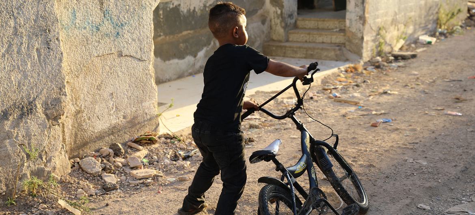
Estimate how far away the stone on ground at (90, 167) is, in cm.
408.6
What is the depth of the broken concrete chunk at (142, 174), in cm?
412.9
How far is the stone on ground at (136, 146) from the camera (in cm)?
456.6
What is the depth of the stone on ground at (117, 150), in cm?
443.0
